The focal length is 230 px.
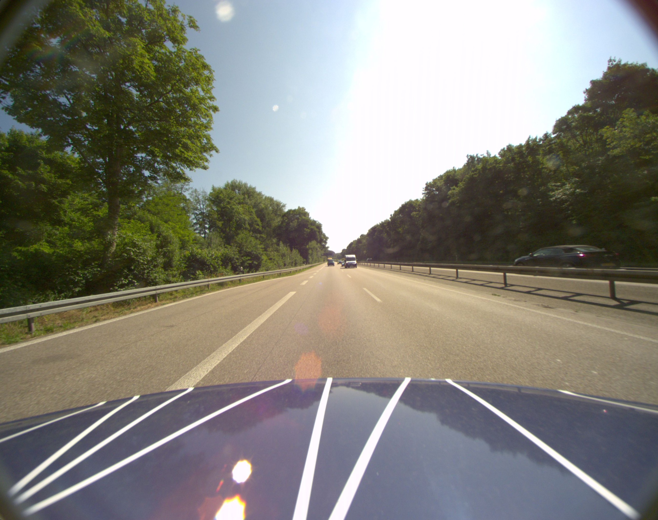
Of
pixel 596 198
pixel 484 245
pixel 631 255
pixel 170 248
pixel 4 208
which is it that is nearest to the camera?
pixel 631 255

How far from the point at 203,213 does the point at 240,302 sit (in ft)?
186

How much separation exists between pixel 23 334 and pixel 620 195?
34898mm

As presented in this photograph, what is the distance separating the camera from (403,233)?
7753 centimetres

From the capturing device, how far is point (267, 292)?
13.1 m

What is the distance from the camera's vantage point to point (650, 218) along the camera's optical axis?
16887 millimetres

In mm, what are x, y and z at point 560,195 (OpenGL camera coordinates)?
(23352, 6793, -23398)

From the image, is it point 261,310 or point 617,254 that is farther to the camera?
point 617,254

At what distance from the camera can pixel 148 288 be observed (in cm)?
1118

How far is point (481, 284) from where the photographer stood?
11.9m

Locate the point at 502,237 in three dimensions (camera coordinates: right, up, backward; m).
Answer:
(23.07, 3.38, -30.89)

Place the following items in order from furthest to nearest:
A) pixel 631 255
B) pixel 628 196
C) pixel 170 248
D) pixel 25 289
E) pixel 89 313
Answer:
pixel 628 196 > pixel 170 248 > pixel 631 255 > pixel 89 313 > pixel 25 289

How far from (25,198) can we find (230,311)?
1958 cm

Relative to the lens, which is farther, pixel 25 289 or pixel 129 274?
pixel 129 274

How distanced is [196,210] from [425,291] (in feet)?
179

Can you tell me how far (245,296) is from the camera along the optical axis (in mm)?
11427

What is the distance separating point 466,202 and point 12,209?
48316 millimetres

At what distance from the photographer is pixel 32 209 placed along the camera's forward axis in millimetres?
14915

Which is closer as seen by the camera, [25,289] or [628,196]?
[25,289]

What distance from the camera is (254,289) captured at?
14384mm

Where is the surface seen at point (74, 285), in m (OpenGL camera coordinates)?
(-8.93, -0.80, -8.08)

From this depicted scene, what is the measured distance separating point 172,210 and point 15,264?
3296 cm

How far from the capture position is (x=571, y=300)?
743 centimetres
